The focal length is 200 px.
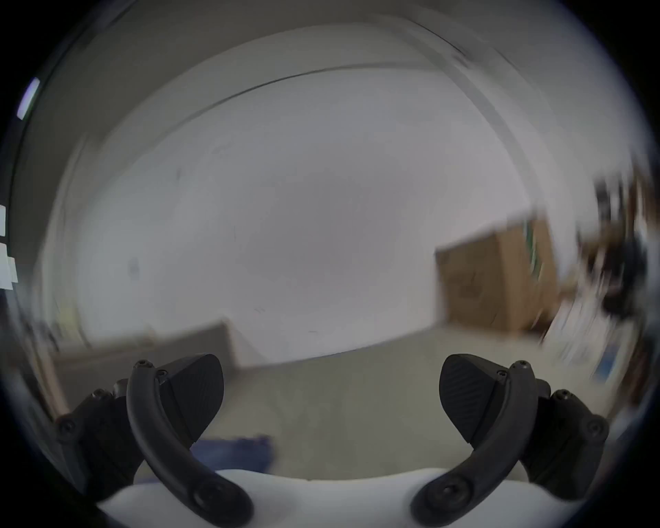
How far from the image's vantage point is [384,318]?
1222mm

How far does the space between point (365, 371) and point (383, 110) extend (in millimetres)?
1960

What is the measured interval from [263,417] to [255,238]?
108.4 cm

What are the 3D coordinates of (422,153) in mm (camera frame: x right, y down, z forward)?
(741, -902, 1299)

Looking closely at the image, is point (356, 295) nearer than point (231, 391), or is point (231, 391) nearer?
point (231, 391)

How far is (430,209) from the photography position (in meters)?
1.266

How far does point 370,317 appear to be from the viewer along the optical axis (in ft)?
4.019

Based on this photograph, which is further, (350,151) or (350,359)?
(350,151)

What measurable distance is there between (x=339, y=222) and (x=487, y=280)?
0.949 m

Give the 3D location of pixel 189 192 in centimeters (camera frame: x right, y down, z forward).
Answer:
(-121.3, -62.8, 133.2)

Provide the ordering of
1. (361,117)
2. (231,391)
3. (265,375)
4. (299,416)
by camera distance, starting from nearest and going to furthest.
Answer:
(299,416) < (231,391) < (265,375) < (361,117)

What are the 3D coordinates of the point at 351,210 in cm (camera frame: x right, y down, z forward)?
(14.2, -36.9, 128.0)

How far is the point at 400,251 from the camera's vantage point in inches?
49.36

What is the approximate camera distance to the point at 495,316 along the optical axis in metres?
0.707

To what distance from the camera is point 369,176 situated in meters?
1.294

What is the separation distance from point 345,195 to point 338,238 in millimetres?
307

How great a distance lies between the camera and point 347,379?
77.3cm

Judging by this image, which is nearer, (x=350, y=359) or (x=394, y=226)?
(x=350, y=359)

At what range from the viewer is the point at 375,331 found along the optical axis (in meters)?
1.215

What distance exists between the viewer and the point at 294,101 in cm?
138.4

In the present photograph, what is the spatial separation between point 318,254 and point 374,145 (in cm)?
95.5

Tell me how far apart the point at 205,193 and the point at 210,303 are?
2.915 feet

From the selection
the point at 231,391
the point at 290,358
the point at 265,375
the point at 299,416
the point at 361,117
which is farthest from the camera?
the point at 361,117
